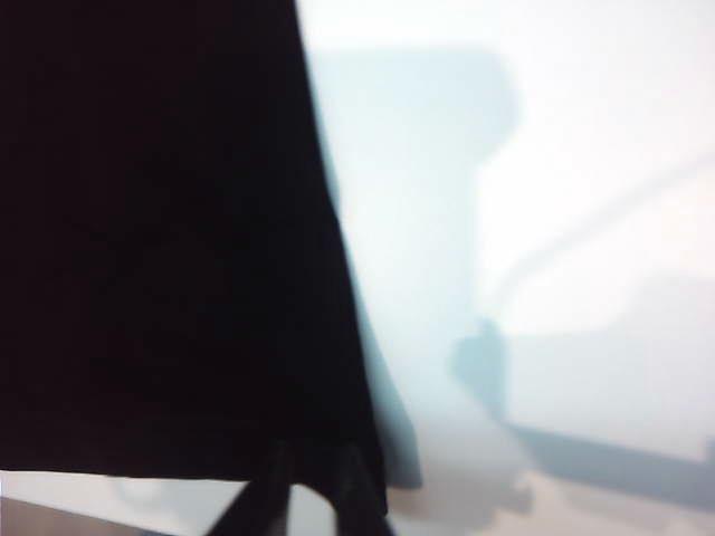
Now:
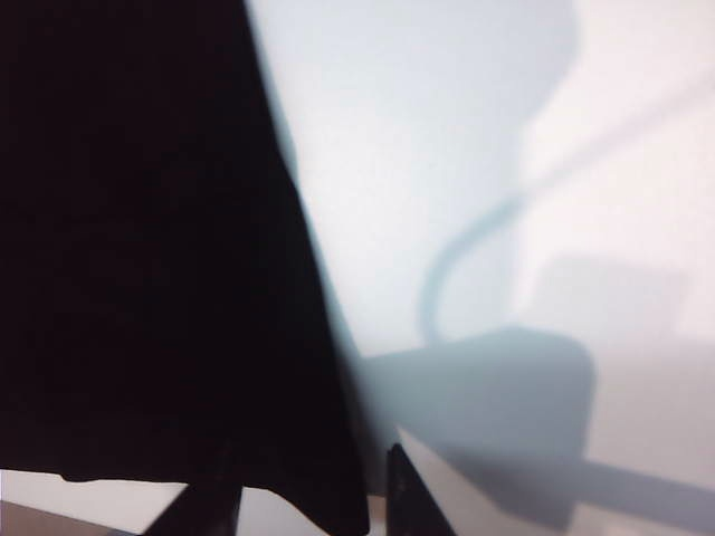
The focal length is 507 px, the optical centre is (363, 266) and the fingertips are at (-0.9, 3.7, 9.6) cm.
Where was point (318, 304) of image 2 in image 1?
[352, 315]
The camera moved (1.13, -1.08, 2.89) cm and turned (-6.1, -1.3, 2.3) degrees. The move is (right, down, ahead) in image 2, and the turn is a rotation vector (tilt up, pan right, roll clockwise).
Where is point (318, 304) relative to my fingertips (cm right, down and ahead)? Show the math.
Match in image 1: (352, 315)
Lens distortion: small
Without the rotation = (352, 315) rotated by (6.1, 1.3, -2.3) degrees = (364, 261)
Disparity in x = 364 - 318 = 46 px
Pixels from centre = 364 - 363 = 1 px
Depth = (focal length * move right - pixels from centre * move ahead) / disparity = (507 * 1.13 - 1 * 2.89) / 46 = (572.91 - 2.89) / 46 = 570.02 / 46 = 12.4 cm
Right of the camera = (x - centre x) * depth / focal length = (318 - 363) * 12.4 / 507 = -1.1 cm
Down from the camera = (y - centre y) * depth / focal length = (304 - 266) * 12.4 / 507 = 0.9 cm
From the fingertips = (right, down, depth) - fingertips = (-1.1, 0.9, 12.4) - (-0.9, 3.7, 9.6) = (-0.2, -2.8, 2.8) cm
Between the fingers? no
